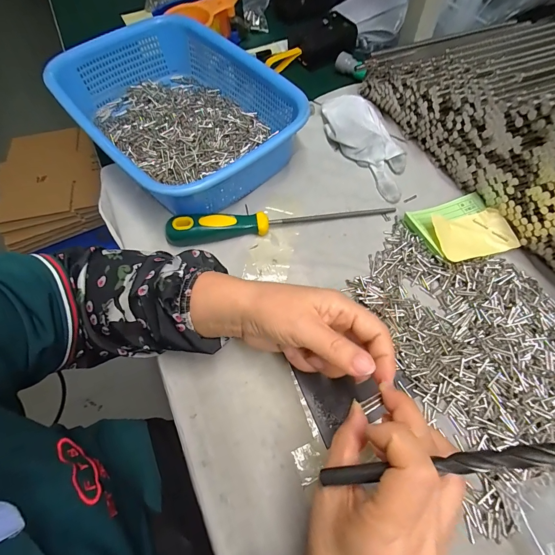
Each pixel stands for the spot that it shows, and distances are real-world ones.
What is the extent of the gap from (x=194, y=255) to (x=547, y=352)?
0.317 m

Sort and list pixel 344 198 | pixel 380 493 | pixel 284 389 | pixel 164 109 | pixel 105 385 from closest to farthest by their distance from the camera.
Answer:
pixel 380 493 → pixel 284 389 → pixel 344 198 → pixel 164 109 → pixel 105 385

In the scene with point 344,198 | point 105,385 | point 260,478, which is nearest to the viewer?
point 260,478

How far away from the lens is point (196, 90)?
1.546ft

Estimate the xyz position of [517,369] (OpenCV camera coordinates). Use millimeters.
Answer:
(202, 78, 280)

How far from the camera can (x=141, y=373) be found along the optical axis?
0.837 metres

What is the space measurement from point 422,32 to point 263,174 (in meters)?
0.294

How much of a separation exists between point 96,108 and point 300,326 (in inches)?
17.04

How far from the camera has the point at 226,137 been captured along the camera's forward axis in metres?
0.406

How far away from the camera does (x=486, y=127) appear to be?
336 millimetres

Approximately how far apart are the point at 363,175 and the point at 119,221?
0.973ft

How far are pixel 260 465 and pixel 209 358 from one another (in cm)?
9.6

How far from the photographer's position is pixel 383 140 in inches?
16.13

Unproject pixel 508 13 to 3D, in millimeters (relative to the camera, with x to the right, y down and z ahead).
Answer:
(349, -399, 502)

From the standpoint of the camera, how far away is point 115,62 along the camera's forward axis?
0.436 metres

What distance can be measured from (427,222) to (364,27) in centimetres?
38.0

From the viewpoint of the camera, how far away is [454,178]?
1.320ft

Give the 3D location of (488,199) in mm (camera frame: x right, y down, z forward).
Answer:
(229, -85, 360)

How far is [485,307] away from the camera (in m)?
0.316

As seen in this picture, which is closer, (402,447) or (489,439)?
(402,447)

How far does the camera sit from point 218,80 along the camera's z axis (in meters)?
0.463

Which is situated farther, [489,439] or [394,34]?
[394,34]

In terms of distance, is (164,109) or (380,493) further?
(164,109)
